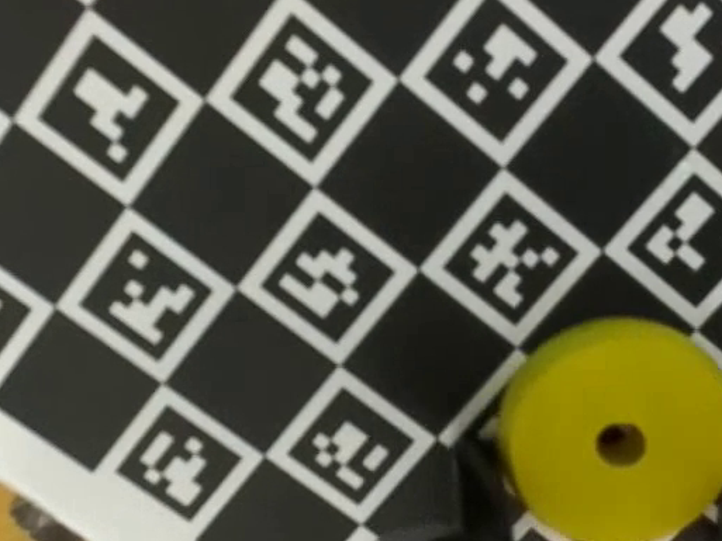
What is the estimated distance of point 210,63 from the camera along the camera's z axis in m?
0.15

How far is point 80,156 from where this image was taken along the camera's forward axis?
15.7cm

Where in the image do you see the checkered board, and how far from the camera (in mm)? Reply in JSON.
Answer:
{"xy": [427, 367], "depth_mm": 162}

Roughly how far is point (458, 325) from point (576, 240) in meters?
0.02

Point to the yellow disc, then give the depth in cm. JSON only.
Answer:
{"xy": [581, 423], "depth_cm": 15.3}

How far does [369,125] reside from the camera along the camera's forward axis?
153 millimetres

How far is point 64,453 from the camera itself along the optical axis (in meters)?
0.17

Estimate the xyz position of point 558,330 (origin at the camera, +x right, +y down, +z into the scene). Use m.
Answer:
(0.031, 0.009, 0.159)

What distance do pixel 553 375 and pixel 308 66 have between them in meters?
0.06

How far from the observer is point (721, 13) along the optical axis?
0.482 ft

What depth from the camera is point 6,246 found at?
16.1 cm

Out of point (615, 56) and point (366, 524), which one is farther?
point (366, 524)

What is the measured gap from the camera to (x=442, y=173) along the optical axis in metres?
0.15

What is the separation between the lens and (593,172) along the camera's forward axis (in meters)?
0.15

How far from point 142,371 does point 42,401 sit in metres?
0.02

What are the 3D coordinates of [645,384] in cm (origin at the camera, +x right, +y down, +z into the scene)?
(4.3, 1.7, 15.2)

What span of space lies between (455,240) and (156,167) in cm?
4.5

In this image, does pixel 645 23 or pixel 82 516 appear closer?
pixel 645 23
